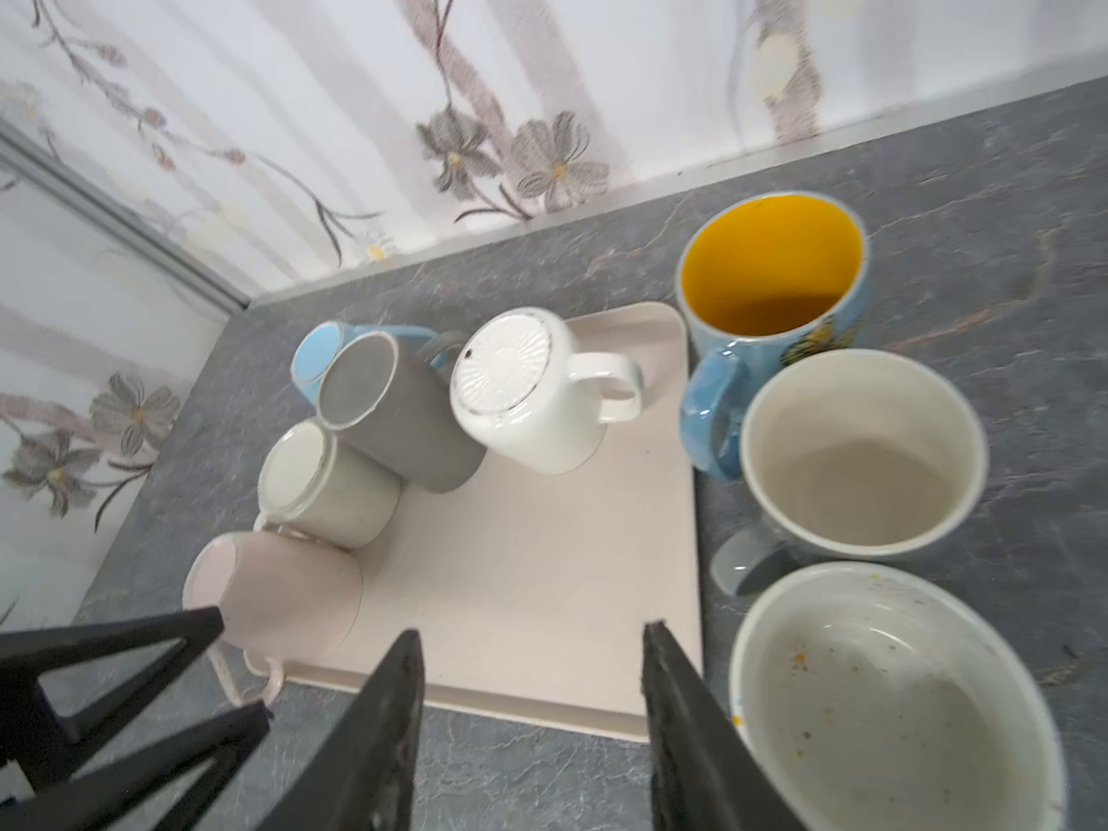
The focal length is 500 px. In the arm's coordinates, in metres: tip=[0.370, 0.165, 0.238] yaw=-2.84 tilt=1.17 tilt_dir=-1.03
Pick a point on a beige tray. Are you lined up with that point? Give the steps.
Beige tray: at (531, 566)
Where the gripper would land if it went straight down: (745, 726)
Gap right in the picture: about -0.118 m
Gap up in the picture: about 0.091 m
Picture right, in the arm's axes = (cos(yaw), sin(yaw)) = (cos(-2.84), sin(-2.84)) = (-0.955, -0.297)
Picture up, in the arm's axes = (-sin(yaw), cos(yaw)) = (0.297, -0.955)
Move = gap right * picture right + gap up * picture up = -0.118 * (-0.955, -0.297) + 0.091 * (0.297, -0.955) = (0.140, -0.052) m
Target = tip + move = (0.370, 0.165) + (0.140, -0.052) = (0.510, 0.113) m
Distance to move = sqrt(0.140^2 + (-0.052)^2) = 0.149 m
Lined up (within 0.02 m)? 0.149 >= 0.02, so no
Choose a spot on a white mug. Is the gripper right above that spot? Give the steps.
White mug: at (862, 434)
Where the gripper would land if it went straight down: (745, 726)
Gap right in the picture: about 0.089 m
Gap up in the picture: about 0.100 m
Picture right, in the arm's axes = (cos(yaw), sin(yaw)) = (cos(-2.84), sin(-2.84)) = (-0.955, -0.297)
Picture up, in the arm's axes = (-sin(yaw), cos(yaw)) = (0.297, -0.955)
Move = gap right * picture right + gap up * picture up = 0.089 * (-0.955, -0.297) + 0.100 * (0.297, -0.955) = (-0.055, -0.122) m
Target = tip + move = (0.370, 0.165) + (-0.055, -0.122) = (0.315, 0.043) m
Distance to move = sqrt((-0.055)^2 + (-0.122)^2) = 0.134 m
Lined up (within 0.02 m)? 0.134 >= 0.02, so no
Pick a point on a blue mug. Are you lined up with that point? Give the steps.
Blue mug: at (333, 335)
Where the gripper would land if it went straight down: (745, 726)
Gap right in the picture: about -0.239 m
Gap up in the picture: about 0.255 m
Picture right, in the arm's axes = (cos(yaw), sin(yaw)) = (cos(-2.84), sin(-2.84)) = (-0.955, -0.297)
Picture up, in the arm's axes = (-sin(yaw), cos(yaw)) = (0.297, -0.955)
Move = gap right * picture right + gap up * picture up = -0.239 * (-0.955, -0.297) + 0.255 * (0.297, -0.955) = (0.304, -0.173) m
Target = tip + move = (0.370, 0.165) + (0.304, -0.173) = (0.674, -0.008) m
Distance to move = sqrt(0.304^2 + (-0.173)^2) = 0.350 m
Lined up (within 0.02 m)? 0.350 >= 0.02, so no
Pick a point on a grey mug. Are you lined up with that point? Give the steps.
Grey mug: at (383, 399)
Where the gripper would land if it went straight down: (745, 726)
Gap right in the picture: about -0.164 m
Gap up in the picture: about 0.169 m
Picture right, in the arm's axes = (cos(yaw), sin(yaw)) = (cos(-2.84), sin(-2.84)) = (-0.955, -0.297)
Picture up, in the arm's axes = (-sin(yaw), cos(yaw)) = (0.297, -0.955)
Move = gap right * picture right + gap up * picture up = -0.164 * (-0.955, -0.297) + 0.169 * (0.297, -0.955) = (0.207, -0.113) m
Target = tip + move = (0.370, 0.165) + (0.207, -0.113) = (0.577, 0.052) m
Distance to move = sqrt(0.207^2 + (-0.113)^2) = 0.236 m
Lined up (within 0.02 m)? 0.236 >= 0.02, so no
